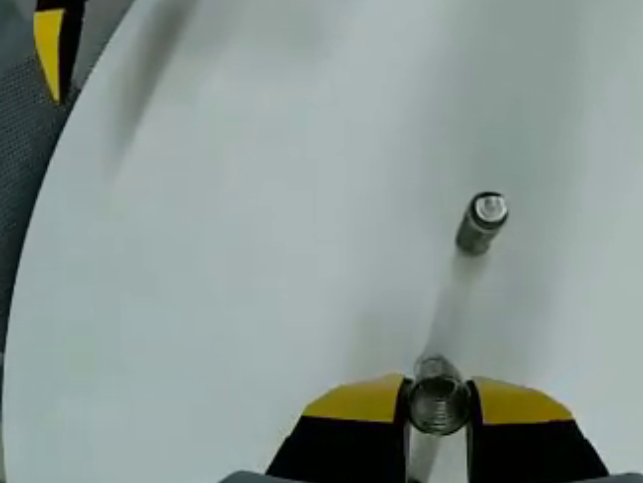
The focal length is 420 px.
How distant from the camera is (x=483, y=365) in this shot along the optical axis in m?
0.179

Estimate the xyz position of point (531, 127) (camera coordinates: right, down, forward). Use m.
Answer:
(0.110, -0.060, 0.196)

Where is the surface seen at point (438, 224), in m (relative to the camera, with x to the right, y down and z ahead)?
(0.056, -0.008, 0.197)

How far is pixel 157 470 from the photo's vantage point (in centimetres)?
20.3

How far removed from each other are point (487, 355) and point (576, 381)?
4.7 cm

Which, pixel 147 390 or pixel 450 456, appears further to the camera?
pixel 147 390

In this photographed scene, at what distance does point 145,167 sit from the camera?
243mm

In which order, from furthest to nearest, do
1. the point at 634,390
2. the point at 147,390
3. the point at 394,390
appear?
the point at 147,390, the point at 634,390, the point at 394,390

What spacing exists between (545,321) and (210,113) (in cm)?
21.7

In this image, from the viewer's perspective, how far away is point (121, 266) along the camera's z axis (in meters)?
0.232

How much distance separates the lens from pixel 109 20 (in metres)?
0.302

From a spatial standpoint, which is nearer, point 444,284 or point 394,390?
point 394,390

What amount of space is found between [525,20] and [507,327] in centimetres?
18.6

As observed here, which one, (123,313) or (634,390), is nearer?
(634,390)

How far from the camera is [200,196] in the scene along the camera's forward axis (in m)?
0.229

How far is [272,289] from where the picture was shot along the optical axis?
208 millimetres

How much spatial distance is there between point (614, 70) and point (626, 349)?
6.58 inches

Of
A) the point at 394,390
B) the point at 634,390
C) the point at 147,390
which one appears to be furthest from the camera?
the point at 147,390

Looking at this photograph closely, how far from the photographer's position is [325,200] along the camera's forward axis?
21.2 centimetres

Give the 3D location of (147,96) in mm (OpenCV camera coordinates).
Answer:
(-123, -92, 256)

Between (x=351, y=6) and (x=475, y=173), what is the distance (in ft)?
0.450

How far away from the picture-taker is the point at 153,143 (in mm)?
245

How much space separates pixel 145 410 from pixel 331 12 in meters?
0.263
